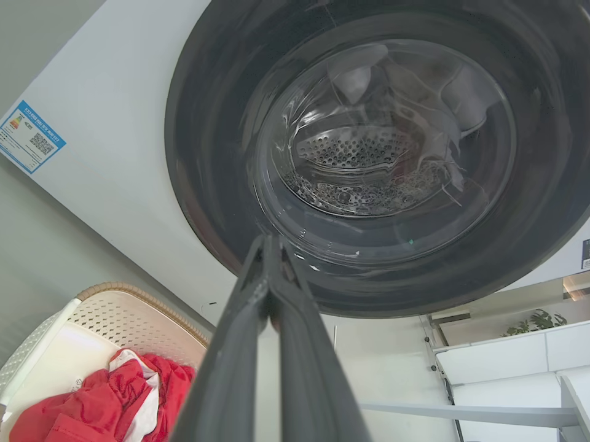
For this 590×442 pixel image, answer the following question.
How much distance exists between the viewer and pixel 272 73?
0.993 ft

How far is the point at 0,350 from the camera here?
1.133 feet

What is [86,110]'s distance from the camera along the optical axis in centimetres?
35.3

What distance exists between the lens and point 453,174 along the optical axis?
394 millimetres

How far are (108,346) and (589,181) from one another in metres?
0.66

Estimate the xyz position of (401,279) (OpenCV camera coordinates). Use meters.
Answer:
(0.164, 0.091, 0.475)

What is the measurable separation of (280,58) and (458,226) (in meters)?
0.31

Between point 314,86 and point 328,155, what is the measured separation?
105 millimetres

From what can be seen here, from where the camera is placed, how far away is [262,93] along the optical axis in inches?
12.50

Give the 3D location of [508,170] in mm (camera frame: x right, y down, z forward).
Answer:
(237, -56, 351)

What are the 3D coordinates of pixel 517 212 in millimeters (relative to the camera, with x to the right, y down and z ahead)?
(262, -10, 371)

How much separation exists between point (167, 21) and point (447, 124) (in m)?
0.32

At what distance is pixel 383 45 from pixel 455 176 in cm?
19.0

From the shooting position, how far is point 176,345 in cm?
46.3

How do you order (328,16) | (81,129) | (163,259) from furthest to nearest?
(163,259), (81,129), (328,16)

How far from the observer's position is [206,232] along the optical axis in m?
0.41

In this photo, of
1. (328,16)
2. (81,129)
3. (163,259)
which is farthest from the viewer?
(163,259)

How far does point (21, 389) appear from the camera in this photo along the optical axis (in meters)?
0.33

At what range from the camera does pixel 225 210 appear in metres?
0.39

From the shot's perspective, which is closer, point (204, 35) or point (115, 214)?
point (204, 35)

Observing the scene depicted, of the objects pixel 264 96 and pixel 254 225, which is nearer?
pixel 264 96

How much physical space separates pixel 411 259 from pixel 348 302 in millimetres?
123

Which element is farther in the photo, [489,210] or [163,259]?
[163,259]
